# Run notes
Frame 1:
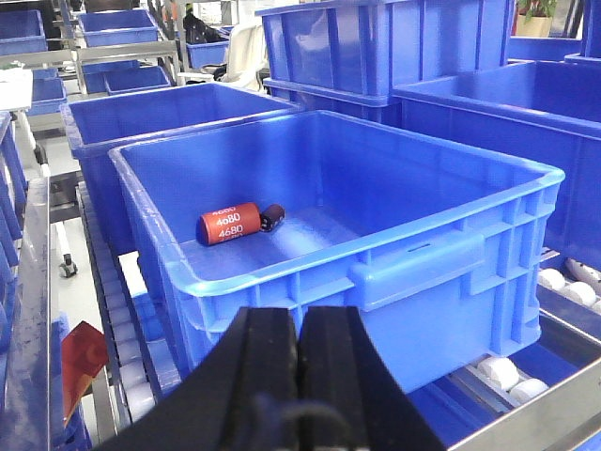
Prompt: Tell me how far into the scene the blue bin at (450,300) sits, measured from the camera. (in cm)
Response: I'd estimate 36.3 centimeters.

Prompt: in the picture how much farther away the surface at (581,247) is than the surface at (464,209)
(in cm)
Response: Close to 18.5 centimeters.

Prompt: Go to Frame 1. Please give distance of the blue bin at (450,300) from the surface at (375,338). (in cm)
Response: Somewhere around 7.1 centimeters.

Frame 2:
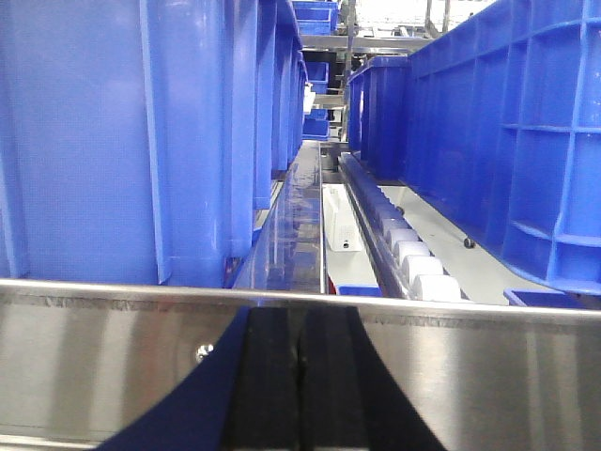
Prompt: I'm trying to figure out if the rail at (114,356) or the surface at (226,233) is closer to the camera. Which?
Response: the rail at (114,356)

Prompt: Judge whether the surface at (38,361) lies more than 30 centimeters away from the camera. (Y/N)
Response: N.

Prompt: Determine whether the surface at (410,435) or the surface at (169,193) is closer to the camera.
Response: That would be the surface at (410,435).

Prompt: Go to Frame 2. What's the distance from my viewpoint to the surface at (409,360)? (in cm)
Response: Its depth is about 17.6 centimeters.

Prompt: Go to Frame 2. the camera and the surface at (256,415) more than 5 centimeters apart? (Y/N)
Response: Y.

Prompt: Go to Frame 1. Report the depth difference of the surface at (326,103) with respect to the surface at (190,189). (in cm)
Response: Around 17.0 centimeters deeper.

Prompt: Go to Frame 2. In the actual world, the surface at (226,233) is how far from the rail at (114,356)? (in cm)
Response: That's roughly 10.7 centimeters.

